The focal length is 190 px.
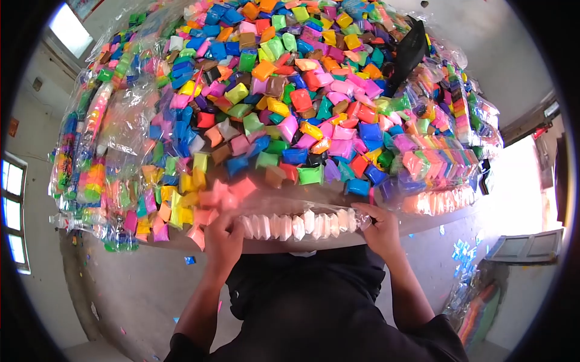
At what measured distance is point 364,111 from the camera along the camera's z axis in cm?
43.5

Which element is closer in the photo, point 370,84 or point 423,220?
point 370,84

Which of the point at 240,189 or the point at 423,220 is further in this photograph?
the point at 423,220

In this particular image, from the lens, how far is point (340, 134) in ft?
1.455

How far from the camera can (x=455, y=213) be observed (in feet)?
3.280

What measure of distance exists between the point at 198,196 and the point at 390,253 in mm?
461

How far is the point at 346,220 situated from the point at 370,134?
0.226 metres

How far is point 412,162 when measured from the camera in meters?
0.331

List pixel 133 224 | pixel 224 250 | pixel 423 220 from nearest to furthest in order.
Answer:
pixel 224 250 → pixel 133 224 → pixel 423 220

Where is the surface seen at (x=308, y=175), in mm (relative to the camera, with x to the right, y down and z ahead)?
(53, -10, 434)

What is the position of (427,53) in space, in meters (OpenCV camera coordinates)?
(0.544, -0.487, 0.424)

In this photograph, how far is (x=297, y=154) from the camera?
0.433 m

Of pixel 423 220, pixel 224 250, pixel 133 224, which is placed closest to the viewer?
pixel 224 250

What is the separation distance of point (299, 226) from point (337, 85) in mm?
361

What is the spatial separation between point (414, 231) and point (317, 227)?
40.60 inches

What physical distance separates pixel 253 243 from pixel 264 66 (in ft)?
1.389

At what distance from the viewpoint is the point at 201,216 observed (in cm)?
42.7

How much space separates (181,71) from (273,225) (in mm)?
462

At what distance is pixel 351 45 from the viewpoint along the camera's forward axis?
411mm

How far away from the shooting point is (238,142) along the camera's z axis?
0.462m

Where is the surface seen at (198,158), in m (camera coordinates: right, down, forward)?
(-0.236, -0.059, 0.458)

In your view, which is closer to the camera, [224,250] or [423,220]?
[224,250]

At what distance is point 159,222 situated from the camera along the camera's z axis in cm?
42.4
